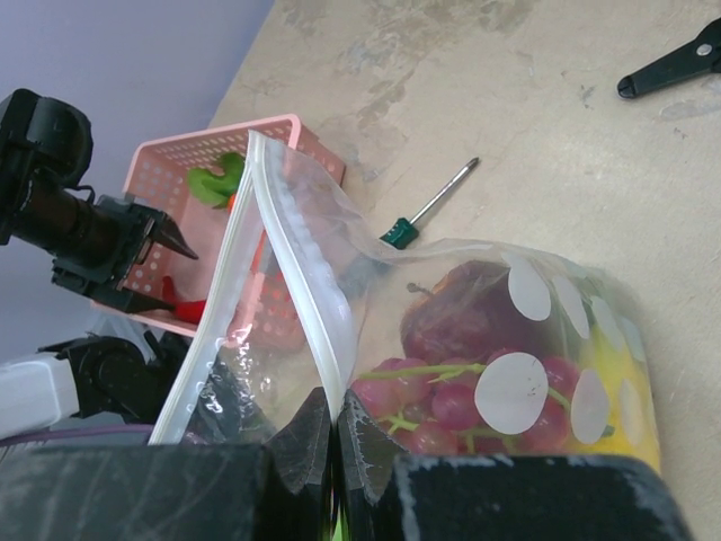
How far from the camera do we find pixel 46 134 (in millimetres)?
399

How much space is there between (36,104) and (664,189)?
48.5 centimetres

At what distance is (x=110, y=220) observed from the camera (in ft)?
1.54

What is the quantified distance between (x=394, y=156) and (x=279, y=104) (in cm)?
20.9

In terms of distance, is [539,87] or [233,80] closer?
[539,87]

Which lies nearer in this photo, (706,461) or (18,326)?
(706,461)

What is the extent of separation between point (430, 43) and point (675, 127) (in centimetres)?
23.8

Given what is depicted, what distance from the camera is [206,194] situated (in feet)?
1.83

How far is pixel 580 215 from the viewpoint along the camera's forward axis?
0.34 meters

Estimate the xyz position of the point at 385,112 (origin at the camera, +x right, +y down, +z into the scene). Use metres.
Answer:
(0.024, -0.155, 0.481)

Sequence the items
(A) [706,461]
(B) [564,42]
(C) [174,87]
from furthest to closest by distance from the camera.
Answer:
(C) [174,87] > (B) [564,42] > (A) [706,461]

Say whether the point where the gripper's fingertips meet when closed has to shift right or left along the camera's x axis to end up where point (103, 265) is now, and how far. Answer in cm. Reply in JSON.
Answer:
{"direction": "left", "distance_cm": 24.5}

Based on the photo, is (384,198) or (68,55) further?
(68,55)

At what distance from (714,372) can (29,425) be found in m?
0.48

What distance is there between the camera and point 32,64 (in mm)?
541

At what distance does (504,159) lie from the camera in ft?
1.28

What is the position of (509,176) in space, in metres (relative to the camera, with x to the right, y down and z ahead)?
(0.116, -0.073, 0.385)

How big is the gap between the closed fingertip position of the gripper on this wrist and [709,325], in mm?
250

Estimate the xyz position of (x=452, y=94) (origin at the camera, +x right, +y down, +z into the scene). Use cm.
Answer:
(8.1, -15.7, 43.9)

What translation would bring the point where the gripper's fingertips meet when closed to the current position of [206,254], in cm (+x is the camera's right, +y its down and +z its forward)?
(-18.1, -5.8, 44.8)

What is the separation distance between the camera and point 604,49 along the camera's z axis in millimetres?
366

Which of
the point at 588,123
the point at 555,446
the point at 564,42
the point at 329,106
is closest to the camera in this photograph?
the point at 555,446

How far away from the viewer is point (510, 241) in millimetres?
370

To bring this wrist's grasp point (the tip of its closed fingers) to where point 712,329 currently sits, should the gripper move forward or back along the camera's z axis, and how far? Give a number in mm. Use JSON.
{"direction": "forward", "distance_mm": 137}

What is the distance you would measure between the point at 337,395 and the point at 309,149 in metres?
0.36

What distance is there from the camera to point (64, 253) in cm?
44.2

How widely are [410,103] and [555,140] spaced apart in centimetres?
15.0
